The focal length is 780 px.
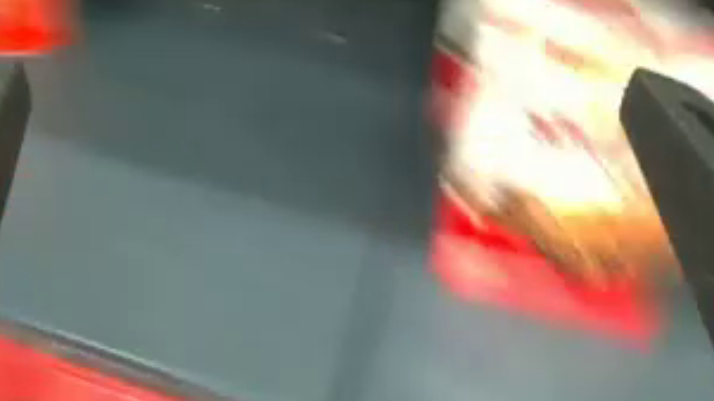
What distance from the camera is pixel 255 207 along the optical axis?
408 millimetres

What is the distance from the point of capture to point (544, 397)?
14.13 inches

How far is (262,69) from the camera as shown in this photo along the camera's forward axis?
1.564ft

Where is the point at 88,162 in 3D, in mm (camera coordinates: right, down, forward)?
(-144, -20, 405)

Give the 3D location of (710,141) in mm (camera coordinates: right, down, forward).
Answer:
(47, -8, 109)

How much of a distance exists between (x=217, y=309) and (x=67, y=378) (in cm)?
7.3

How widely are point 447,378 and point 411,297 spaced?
0.043 metres

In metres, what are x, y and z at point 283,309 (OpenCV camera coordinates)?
(-0.036, 0.051, 0.371)

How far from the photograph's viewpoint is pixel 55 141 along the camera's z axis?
41.2cm

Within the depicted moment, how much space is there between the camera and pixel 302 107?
1.514ft

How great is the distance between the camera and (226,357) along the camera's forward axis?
0.351m

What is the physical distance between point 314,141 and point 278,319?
0.397 feet

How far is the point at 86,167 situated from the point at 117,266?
6.4 cm

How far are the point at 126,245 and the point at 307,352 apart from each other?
4.13 inches

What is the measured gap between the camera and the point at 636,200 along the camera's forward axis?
1.172 feet

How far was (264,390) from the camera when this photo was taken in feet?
1.130

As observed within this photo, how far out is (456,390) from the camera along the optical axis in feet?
1.171

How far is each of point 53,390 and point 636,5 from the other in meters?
0.348
